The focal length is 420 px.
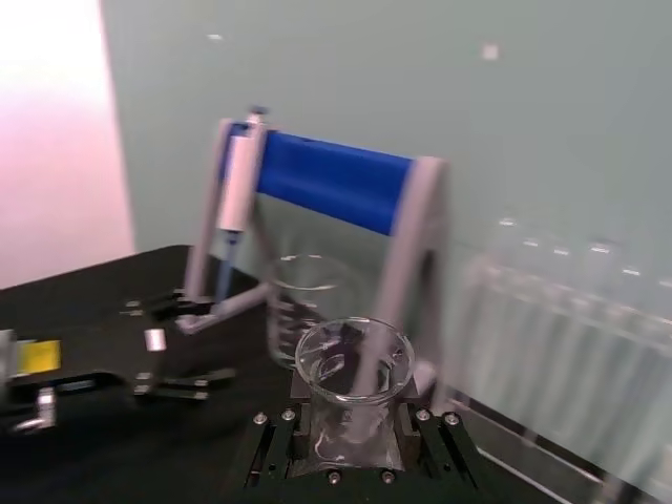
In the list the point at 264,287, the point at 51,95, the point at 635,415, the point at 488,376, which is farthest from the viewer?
the point at 51,95

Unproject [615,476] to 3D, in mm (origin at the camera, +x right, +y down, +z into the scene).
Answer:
(263, 209, 382)

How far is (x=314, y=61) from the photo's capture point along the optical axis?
496mm

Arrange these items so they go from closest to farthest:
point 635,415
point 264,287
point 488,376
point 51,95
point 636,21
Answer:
point 636,21, point 635,415, point 488,376, point 264,287, point 51,95

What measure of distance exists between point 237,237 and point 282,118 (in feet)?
0.636

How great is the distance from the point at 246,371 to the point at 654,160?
1.438ft

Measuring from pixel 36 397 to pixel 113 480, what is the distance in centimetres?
11.4

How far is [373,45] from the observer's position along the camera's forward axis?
0.439 metres

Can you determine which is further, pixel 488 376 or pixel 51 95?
pixel 51 95

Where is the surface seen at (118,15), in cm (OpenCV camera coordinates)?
(-40.6, -44.7, 77.1)

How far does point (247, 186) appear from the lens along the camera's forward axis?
0.447m

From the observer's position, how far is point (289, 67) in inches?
20.68

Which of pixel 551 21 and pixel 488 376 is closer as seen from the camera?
pixel 551 21

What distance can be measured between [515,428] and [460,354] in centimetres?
9.1

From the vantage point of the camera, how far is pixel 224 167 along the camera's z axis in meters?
0.471

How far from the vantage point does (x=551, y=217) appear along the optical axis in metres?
0.366

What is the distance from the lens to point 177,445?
381mm

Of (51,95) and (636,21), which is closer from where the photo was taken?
(636,21)

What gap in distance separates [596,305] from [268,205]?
17.68 inches

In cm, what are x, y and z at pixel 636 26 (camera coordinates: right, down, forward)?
(21.7, -16.1, 29.4)

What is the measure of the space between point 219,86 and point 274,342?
0.399m

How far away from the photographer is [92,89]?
83.8cm

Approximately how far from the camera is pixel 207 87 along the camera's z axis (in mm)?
651
